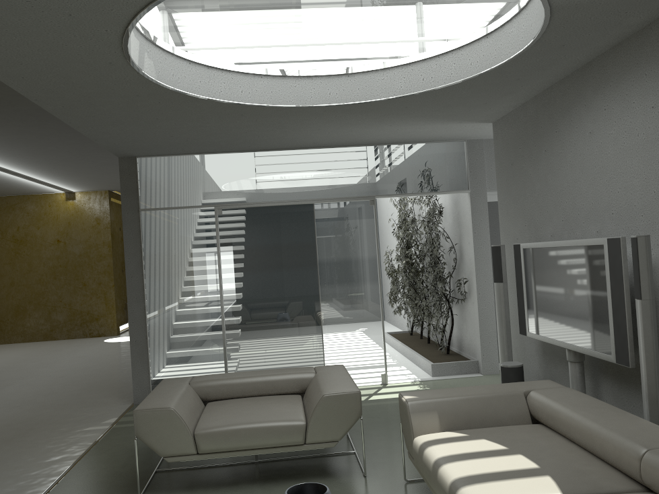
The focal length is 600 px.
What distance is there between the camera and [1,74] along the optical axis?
360 centimetres

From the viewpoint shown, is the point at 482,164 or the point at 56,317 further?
the point at 56,317

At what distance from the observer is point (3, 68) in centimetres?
350

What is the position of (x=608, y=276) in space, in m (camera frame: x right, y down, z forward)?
(1.72, 0.18, 3.69)

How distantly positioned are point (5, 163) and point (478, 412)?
8.87 m

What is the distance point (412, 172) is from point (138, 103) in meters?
3.35

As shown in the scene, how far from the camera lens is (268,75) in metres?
4.74

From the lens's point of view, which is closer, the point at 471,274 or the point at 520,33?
the point at 520,33

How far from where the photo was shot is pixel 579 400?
3.28 m

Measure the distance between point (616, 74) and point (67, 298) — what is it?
12.4 meters

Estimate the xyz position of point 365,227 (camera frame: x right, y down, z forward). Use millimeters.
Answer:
(400, -222, 6695)

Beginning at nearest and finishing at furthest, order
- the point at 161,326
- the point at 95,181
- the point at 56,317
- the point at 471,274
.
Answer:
the point at 161,326 < the point at 471,274 < the point at 95,181 < the point at 56,317

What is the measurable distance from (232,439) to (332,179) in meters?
3.57

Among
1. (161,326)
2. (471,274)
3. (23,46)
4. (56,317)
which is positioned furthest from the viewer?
(56,317)

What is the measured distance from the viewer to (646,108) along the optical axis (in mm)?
3585

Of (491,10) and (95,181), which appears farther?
(95,181)

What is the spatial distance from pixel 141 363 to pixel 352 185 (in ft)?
9.98

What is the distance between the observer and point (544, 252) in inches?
180

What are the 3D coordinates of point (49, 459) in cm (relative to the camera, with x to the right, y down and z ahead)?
(-223, 169, 474)

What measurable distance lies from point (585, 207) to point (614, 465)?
2162mm

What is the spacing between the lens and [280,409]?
4151 mm

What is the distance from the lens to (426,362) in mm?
7113

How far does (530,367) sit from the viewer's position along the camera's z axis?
550 cm
